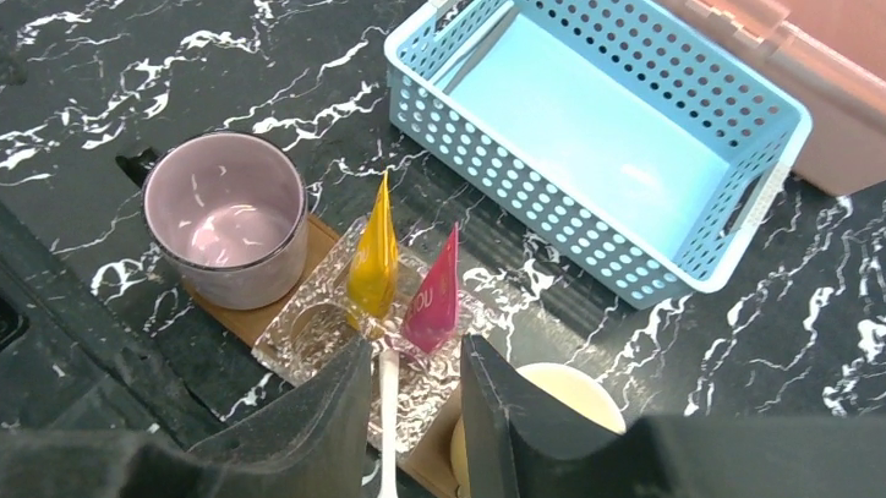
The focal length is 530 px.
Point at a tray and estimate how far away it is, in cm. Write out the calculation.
Location: (618, 131)
Edge pixels: (517, 217), (663, 8)
Size in the image = √((663 − 517)² + (217 − 8)²) = 255 px
True size ≈ 21.8 cm
Depth = focal length × true size / size in the image = 530 × 21.8 / 255 = 45.3 cm
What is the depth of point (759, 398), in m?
0.427
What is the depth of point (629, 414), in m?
0.407
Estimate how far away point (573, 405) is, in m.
0.272
